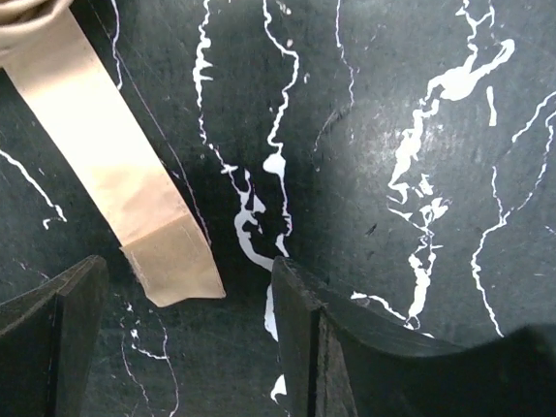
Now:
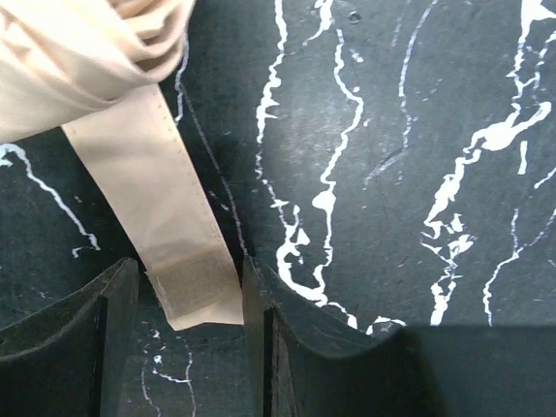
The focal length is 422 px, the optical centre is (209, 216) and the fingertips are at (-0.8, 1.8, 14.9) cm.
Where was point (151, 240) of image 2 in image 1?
[123, 213]
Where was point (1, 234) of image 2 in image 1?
out of view
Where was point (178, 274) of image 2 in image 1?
[152, 249]
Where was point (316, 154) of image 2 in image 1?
[258, 115]
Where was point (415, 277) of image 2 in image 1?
[387, 248]
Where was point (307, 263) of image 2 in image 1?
[267, 232]
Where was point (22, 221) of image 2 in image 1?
out of view
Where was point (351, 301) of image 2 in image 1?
[320, 274]
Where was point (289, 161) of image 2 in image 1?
[231, 124]
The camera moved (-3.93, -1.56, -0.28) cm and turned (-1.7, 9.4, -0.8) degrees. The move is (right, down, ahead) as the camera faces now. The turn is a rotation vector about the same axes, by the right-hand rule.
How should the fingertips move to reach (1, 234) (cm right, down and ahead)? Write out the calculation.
Match in image 1: out of view, so can't triangulate
Depth by eye ≈ 14.6 cm
Right of the camera = (x - centre x) × depth / focal length = (1 - 209) × 14.6 / 422 = -7.2 cm
Down from the camera = (y - centre y) × depth / focal length = (234 - 216) × 14.6 / 422 = 0.6 cm
From the fingertips = (right, down, depth) - fingertips = (-7.2, 0.6, 14.6) - (-0.8, 1.8, 14.9) = (-6.4, -1.2, -0.3) cm
Between the fingers? no
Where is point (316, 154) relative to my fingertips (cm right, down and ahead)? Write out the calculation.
Match in image 1: (258, 115)
Lens distortion: small
Without the rotation = (258, 115) rotated by (1.7, -9.4, 0.8) degrees = (190, 102)
Parallax in x = 190 - 316 = -126 px
Pixels from centre = 190 - 209 = -19 px
Depth = (focal length × move right - pixels from centre × move ahead) / parallax = (422 × (-3.93) - (-19) × (-0.28)) / (-126) = (-1658.46 - 5.32) / (-126) = -1663.78 / (-126) = 13.2 cm
Right of the camera = (x - centre x) × depth / focal length = (316 - 209) × 13.2 / 422 = 3.3 cm
Down from the camera = (y - centre y) × depth / focal length = (154 - 216) × 13.2 / 422 = -1.9 cm
From the fingertips = (right, down, depth) - fingertips = (3.3, -1.9, 13.2) - (-0.8, 1.8, 14.9) = (4.1, -3.7, -1.7) cm
Between the fingers? no
